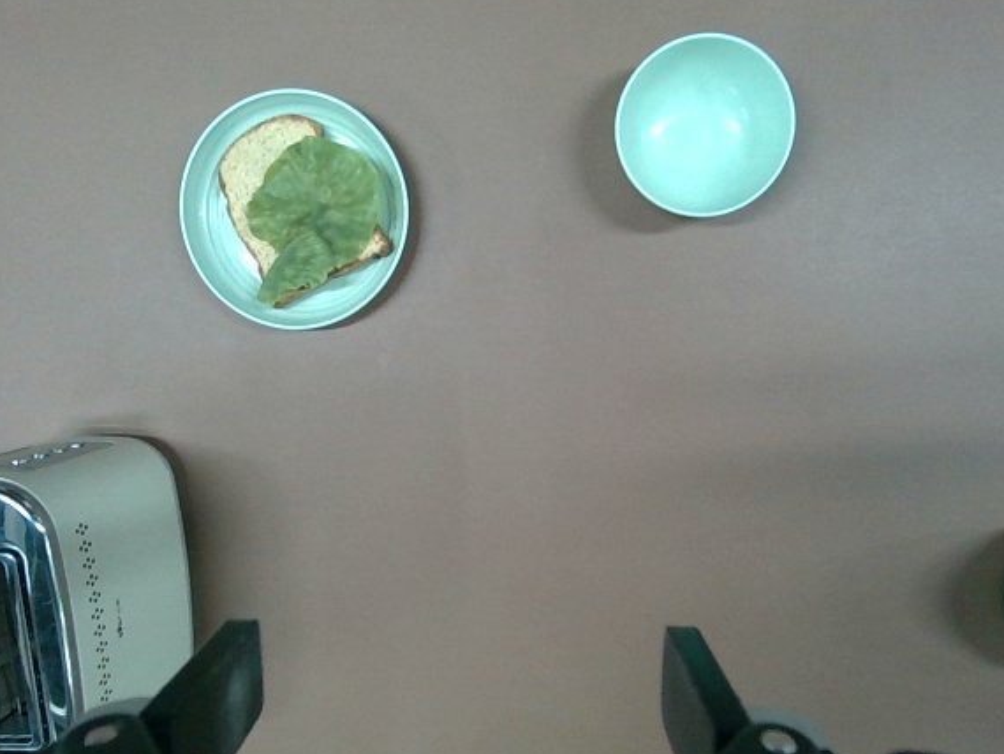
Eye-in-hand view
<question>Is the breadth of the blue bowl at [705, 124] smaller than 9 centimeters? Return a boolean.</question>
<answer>false</answer>
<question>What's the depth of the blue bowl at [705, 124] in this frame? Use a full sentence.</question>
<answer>The distance from the camera to the blue bowl at [705, 124] is 55.7 centimeters.</answer>
